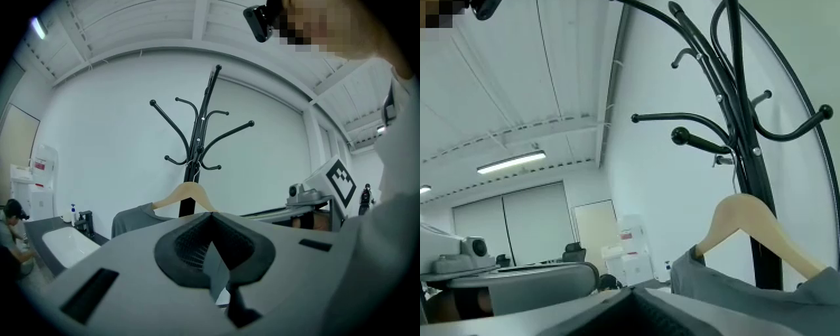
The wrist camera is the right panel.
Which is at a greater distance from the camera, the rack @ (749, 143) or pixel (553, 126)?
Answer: Pixel (553, 126)
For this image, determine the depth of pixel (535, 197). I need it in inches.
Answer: About 140.7 inches
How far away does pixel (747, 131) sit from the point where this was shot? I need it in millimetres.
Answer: About 222 millimetres
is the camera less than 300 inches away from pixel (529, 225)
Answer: Yes
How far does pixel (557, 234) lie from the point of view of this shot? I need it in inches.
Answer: About 134.1 inches
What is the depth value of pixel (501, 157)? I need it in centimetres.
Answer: About 268.8 centimetres
